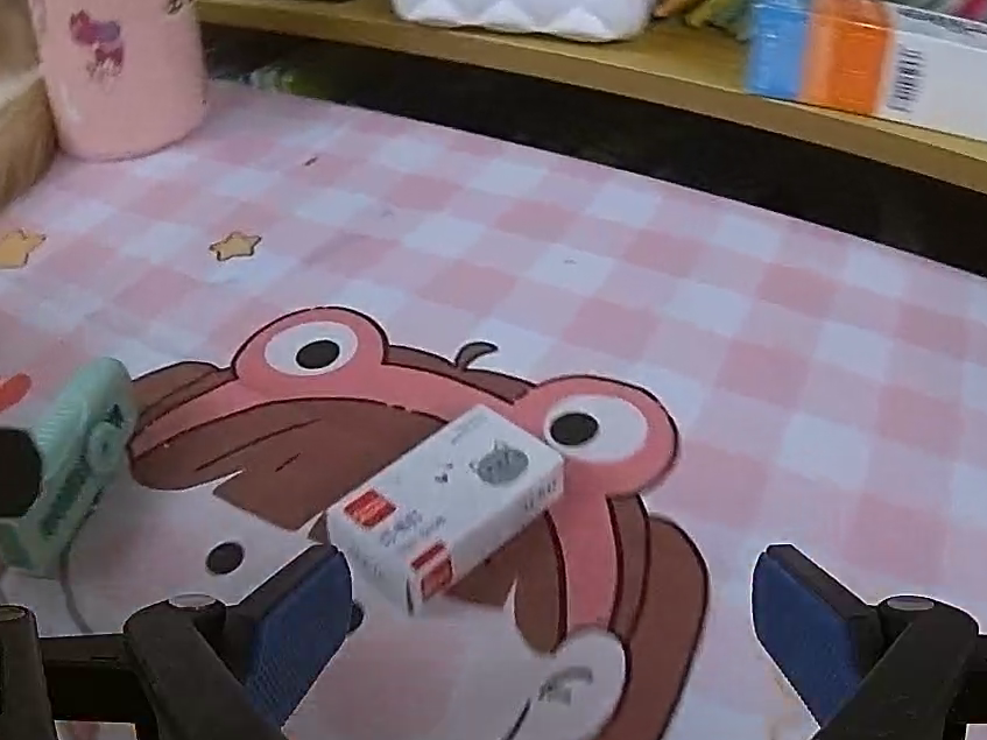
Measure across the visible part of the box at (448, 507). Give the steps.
Physical size ≈ 3.4 cm
Endpoints: (408, 451), (486, 560)
Apparent size = sqrt((486 - 408)^2 + (560 - 451)^2) = 134 px
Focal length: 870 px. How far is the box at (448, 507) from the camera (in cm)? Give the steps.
Distance = focal length * physical size / apparent size = 870 * 3.4 / 134 = 22.1 cm
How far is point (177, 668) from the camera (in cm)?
7.6
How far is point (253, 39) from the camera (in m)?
0.484
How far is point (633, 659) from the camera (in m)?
0.188
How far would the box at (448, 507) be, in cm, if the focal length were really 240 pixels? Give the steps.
Distance = focal length * physical size / apparent size = 240 * 3.4 / 134 = 6.1 cm
